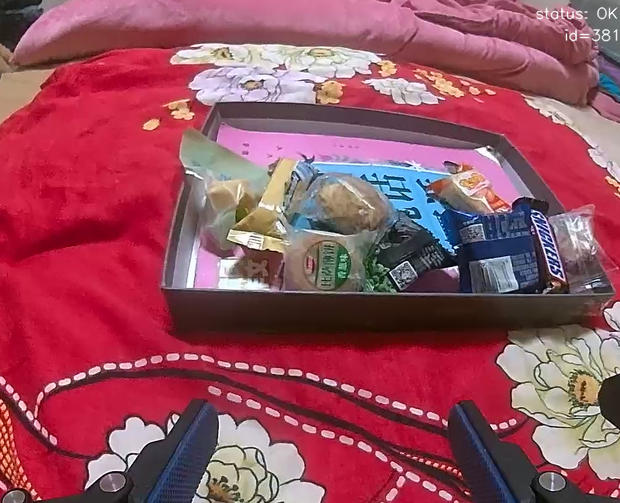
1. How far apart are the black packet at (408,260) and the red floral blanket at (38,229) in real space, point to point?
~0.259m.
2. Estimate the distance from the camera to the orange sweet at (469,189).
~0.280m.
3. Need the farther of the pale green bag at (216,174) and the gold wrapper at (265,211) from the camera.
The pale green bag.
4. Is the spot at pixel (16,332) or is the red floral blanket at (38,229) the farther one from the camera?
The red floral blanket at (38,229).
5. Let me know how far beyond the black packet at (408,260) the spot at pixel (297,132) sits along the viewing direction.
~0.140m.
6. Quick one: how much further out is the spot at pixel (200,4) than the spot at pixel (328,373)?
~0.364m.
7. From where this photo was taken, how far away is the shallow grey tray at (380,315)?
~0.194m.
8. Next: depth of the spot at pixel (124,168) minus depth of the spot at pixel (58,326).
~0.115m.
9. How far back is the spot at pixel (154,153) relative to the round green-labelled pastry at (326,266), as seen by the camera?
~0.106m.
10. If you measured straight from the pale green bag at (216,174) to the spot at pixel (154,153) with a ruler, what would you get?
~0.094m.
